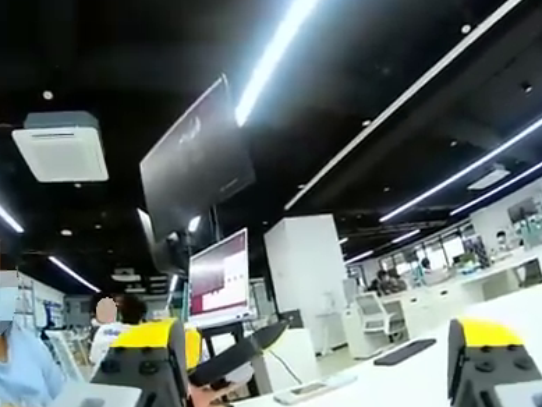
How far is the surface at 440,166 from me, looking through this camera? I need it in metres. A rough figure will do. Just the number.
4.4
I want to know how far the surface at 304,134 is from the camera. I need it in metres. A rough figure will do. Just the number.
3.4
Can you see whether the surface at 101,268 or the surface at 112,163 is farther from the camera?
surface at 101,268
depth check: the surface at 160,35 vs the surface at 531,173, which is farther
surface at 531,173
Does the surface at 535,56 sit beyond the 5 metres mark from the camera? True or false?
false
